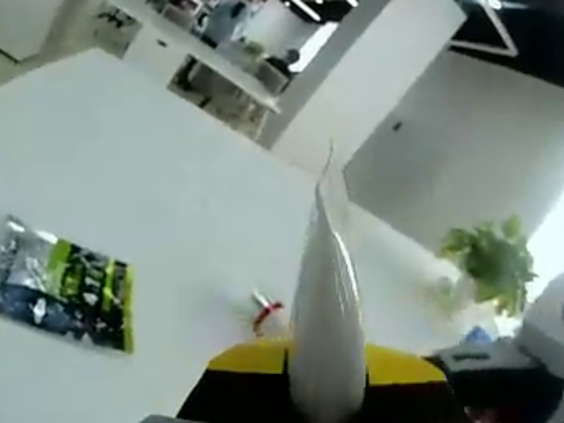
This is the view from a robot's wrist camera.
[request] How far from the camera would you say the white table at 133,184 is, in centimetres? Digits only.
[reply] 50.4
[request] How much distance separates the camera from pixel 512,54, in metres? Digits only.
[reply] 2.540
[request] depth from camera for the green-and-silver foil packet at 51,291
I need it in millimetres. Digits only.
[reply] 264
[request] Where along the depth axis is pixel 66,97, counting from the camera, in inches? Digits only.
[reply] 21.6
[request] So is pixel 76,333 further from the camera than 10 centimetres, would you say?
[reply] yes
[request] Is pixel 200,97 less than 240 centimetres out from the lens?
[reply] no
